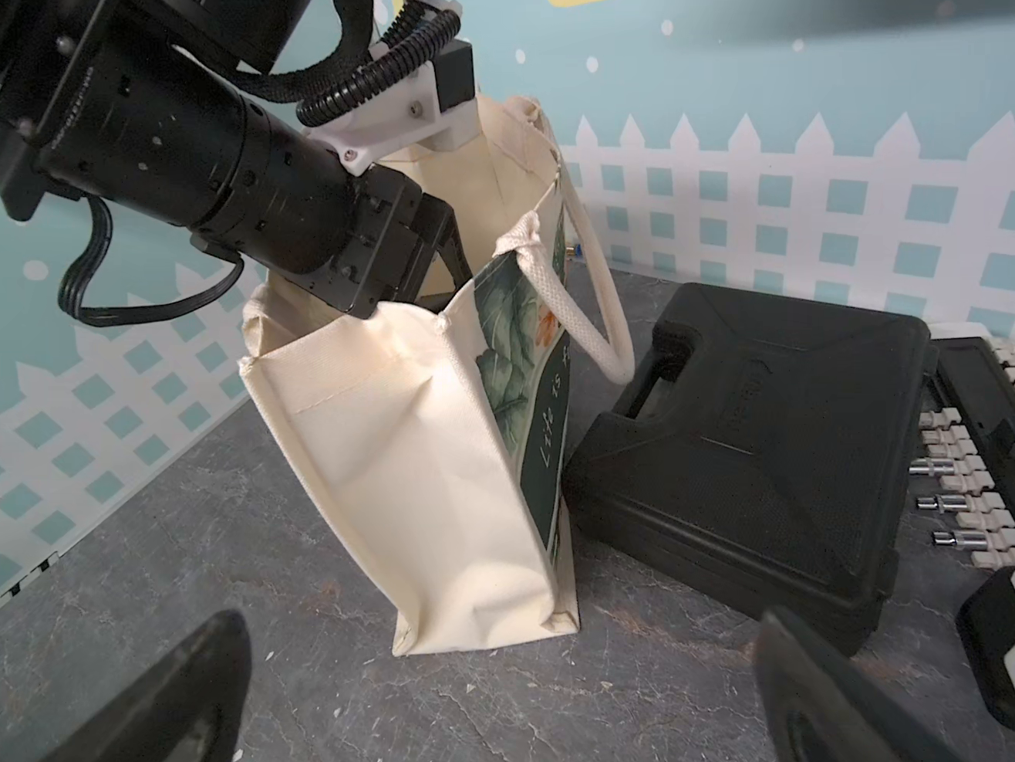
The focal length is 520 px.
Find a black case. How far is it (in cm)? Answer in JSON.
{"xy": [744, 490], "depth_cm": 31.9}
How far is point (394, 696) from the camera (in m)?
0.351
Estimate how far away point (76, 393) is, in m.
0.588
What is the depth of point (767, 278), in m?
0.563
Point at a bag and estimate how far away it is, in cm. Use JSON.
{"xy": [416, 403], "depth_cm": 25.6}
